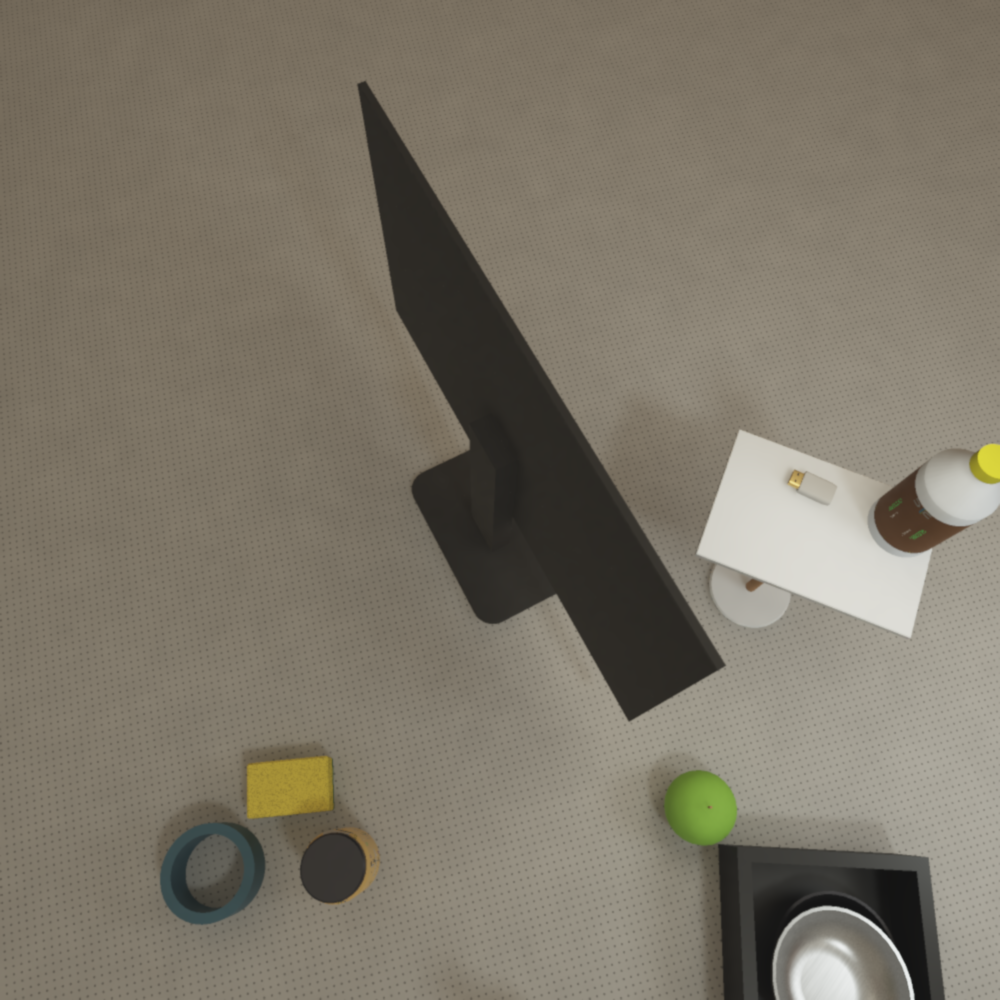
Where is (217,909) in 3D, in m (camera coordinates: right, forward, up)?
(-0.298, 0.883, -0.433)

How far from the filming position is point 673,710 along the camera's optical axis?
99.1cm

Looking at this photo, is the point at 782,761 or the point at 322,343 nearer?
the point at 782,761

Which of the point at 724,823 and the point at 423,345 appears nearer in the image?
the point at 724,823

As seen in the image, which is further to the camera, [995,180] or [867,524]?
[995,180]

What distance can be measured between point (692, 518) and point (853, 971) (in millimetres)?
525

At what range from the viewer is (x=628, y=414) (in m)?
1.125

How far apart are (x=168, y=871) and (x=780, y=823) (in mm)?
671

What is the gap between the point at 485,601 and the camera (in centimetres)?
102.2

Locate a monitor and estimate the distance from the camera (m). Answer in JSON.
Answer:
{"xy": [523, 460], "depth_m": 0.787}

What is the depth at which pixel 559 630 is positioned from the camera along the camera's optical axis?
1.022 m

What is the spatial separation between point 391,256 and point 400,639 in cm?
44.7

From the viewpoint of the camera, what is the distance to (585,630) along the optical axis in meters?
0.875

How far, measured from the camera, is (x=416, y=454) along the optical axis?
3.603ft

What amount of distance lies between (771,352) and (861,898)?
27.10 inches

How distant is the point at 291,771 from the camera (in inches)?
36.34

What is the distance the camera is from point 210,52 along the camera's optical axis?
1330mm

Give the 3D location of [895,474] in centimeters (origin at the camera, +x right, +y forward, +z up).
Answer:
(52.2, 110.3, 3.4)
